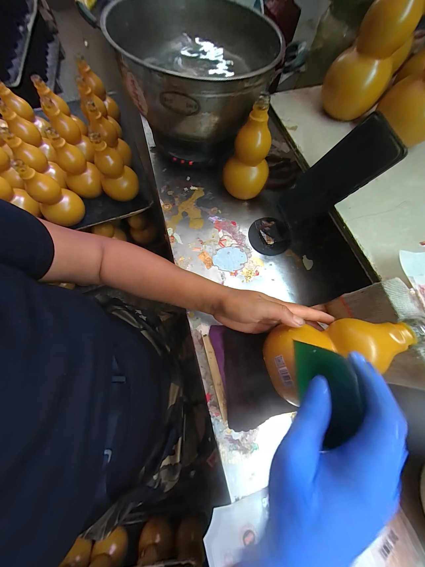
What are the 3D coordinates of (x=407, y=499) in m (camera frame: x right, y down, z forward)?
(0.291, 0.322, 0.285)

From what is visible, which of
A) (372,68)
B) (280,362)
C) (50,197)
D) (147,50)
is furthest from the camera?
(50,197)

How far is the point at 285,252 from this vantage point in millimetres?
412

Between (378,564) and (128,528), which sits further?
(128,528)

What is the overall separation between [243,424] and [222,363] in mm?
82

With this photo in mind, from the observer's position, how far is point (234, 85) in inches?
11.74

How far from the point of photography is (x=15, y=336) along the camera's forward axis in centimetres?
16.0

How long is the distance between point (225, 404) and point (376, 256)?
0.30 metres

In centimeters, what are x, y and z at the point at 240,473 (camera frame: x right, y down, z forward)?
(4.2, 28.1, 28.4)

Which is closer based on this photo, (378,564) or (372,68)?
(378,564)

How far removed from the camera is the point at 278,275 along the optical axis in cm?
40.1

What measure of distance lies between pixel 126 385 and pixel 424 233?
50.6 centimetres

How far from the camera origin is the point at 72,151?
477mm

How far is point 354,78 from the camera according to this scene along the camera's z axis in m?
0.32

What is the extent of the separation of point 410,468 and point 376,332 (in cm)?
25.7

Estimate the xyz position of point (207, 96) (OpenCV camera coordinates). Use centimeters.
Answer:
(-0.8, -29.8, 30.5)

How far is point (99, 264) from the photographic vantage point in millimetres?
291

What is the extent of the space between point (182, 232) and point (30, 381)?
0.33m

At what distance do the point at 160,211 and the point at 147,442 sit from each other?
30.92 inches

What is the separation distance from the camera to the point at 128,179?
1.760 ft

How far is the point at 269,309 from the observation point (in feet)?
0.75

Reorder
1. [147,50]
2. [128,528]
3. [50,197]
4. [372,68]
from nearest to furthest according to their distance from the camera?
1. [372,68]
2. [147,50]
3. [50,197]
4. [128,528]

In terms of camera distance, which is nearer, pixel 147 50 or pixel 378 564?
pixel 378 564
